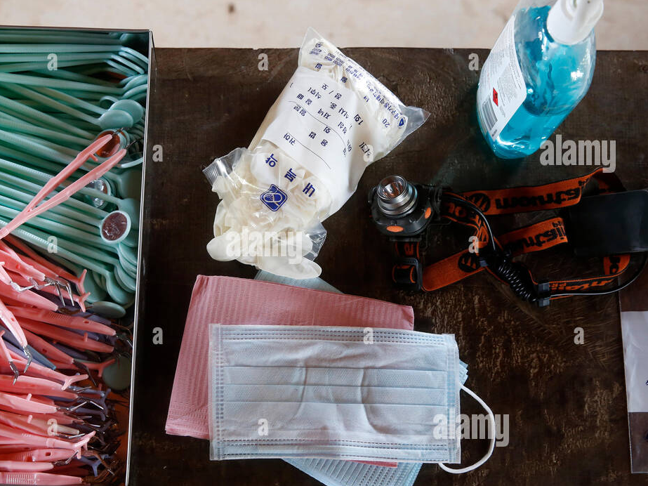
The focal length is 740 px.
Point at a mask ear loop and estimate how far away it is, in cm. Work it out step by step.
Location: (491, 440)
Edges: (465, 473), (484, 402)
Apparent size = sqrt((484 - 465)^2 + (473 - 402)^2) = 73 px
Actual size: about 5.1 cm
Distance from the camera = focal length * actual size / apparent size = 740 * 5.1 / 73 = 51.7 cm
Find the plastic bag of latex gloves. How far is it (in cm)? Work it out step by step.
Location: (304, 161)
Edges: (229, 259), (366, 71)
Apparent size = sqrt((366 - 229)^2 + (259 - 71)^2) = 233 px
Actual size: about 16.3 cm
Distance from the camera = focal length * actual size / apparent size = 740 * 16.3 / 233 = 51.8 cm
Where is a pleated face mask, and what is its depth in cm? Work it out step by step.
Location: (333, 394)
Edges: (212, 388), (486, 407)
Apparent size = sqrt((486 - 212)^2 + (407 - 388)^2) = 275 px
Actual size: about 18.9 cm
Distance from the camera = focal length * actual size / apparent size = 740 * 18.9 / 275 = 50.9 cm
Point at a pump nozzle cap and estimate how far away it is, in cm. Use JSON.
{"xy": [580, 7], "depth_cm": 43.6}
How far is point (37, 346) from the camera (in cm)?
52.4
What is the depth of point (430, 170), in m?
0.558
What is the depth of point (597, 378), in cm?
53.4
